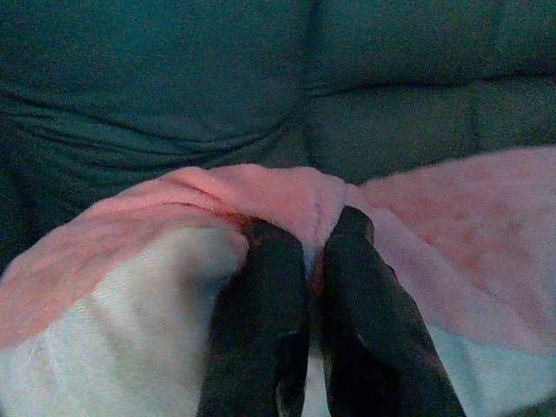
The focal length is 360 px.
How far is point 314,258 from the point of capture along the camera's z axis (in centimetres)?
7.5

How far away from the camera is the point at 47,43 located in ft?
1.39

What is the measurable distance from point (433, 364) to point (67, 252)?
9.7 centimetres

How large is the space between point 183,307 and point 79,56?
1.578 feet

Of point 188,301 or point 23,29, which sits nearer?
point 188,301

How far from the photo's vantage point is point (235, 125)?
0.57 metres

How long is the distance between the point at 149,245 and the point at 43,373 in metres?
0.04

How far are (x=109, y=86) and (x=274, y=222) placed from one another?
0.47 m

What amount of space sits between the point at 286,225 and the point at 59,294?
0.06 metres

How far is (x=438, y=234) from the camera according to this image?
0.405 ft

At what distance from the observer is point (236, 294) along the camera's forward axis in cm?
6.3

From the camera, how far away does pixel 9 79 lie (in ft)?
1.43

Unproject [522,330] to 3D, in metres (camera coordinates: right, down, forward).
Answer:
(0.068, 0.035, 0.099)

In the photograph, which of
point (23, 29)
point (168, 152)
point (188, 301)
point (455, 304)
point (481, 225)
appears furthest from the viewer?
point (168, 152)

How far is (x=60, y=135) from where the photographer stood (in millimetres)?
465

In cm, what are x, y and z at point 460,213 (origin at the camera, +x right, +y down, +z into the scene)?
(6.7, 0.3, 13.3)

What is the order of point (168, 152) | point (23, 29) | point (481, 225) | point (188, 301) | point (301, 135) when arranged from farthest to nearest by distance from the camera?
point (301, 135) > point (168, 152) > point (23, 29) > point (481, 225) > point (188, 301)

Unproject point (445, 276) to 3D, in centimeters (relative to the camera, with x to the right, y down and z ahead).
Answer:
(4.9, 2.1, 10.5)

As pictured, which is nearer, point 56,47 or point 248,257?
point 248,257

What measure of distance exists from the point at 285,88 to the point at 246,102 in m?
0.09

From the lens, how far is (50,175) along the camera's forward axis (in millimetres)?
478

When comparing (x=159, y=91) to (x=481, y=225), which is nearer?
(x=481, y=225)

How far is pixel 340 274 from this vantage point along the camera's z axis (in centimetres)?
6.6
